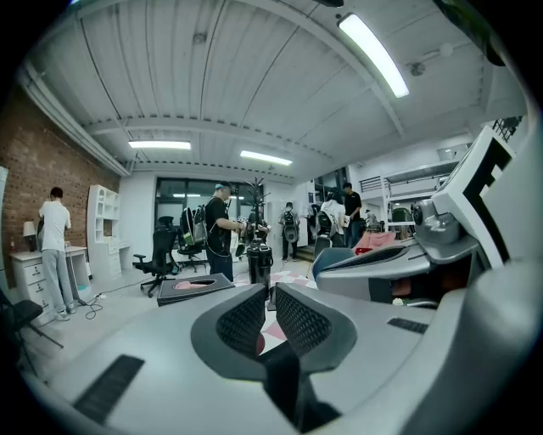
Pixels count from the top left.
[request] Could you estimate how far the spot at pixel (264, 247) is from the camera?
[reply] about 0.41 m
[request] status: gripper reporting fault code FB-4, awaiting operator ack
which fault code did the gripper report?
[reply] The gripper reported fault code FB-4.
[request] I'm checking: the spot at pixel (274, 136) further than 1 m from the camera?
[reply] yep
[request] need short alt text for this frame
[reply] Fisheye gripper view of people working in a room
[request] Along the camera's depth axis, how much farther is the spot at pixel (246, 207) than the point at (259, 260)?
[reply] about 3.92 m
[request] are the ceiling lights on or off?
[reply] The ceiling lights are on.
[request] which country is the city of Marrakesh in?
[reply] Morocco
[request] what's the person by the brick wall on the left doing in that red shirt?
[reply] The shirt is white, not red; they're standing at the furniture there.
